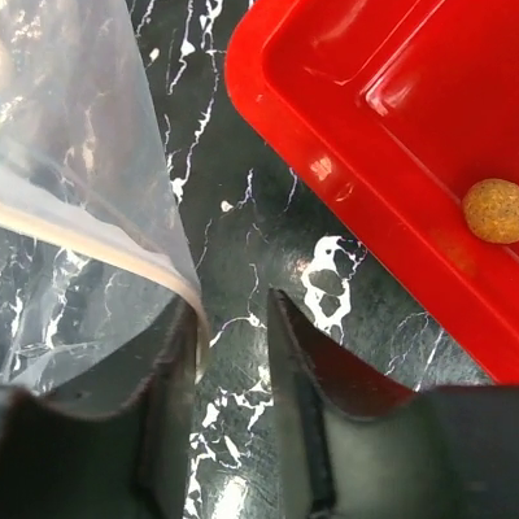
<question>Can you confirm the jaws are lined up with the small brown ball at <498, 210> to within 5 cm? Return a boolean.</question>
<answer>False</answer>
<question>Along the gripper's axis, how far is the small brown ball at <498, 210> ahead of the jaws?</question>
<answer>Approx. 36 mm</answer>
